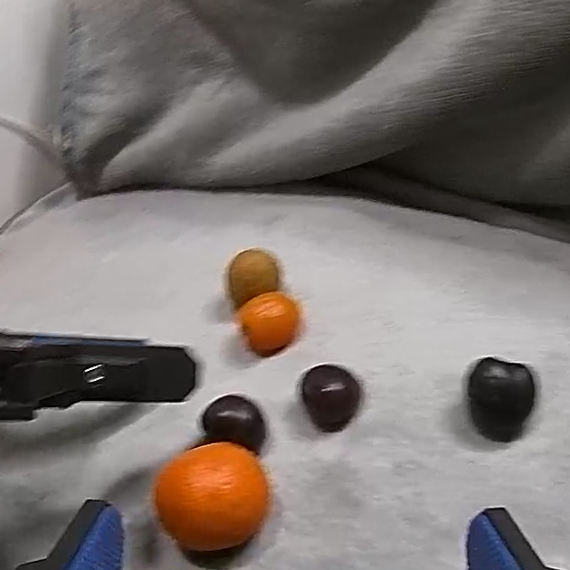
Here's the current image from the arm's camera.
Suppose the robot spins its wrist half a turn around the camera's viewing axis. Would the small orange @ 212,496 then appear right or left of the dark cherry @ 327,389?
right
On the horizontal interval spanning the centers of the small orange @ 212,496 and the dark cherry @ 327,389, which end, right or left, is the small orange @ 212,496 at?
left
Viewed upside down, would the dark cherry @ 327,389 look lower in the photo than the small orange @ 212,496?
yes
